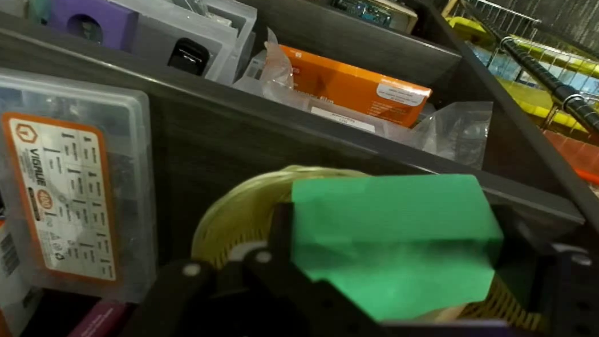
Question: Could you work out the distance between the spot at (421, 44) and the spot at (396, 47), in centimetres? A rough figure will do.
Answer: 4 cm.

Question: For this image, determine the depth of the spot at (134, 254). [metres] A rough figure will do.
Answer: 0.30 m.

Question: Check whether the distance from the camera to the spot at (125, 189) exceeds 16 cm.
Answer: Yep.

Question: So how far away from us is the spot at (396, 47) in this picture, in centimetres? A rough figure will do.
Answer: 60 cm.

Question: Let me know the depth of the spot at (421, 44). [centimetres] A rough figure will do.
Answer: 60 cm.

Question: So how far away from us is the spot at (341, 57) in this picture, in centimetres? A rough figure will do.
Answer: 62 cm.

